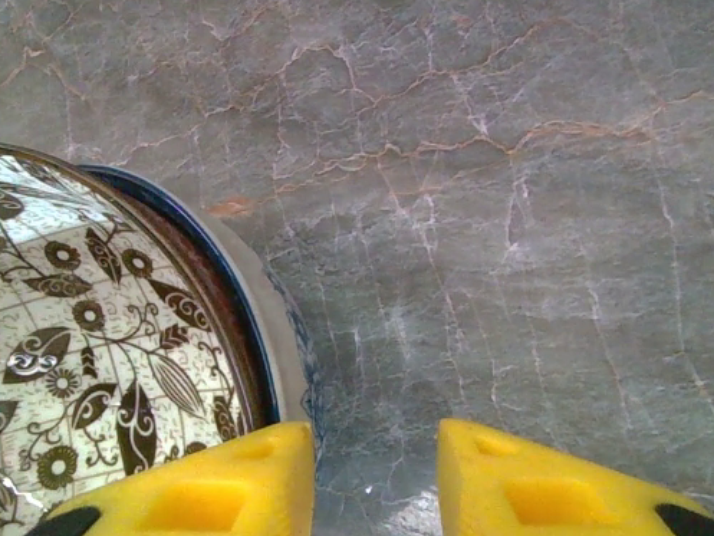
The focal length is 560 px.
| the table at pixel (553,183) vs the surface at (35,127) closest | the table at pixel (553,183) |
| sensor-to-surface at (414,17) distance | 0.15 m |
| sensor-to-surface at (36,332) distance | 0.15 m |
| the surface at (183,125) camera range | 0.19 m |
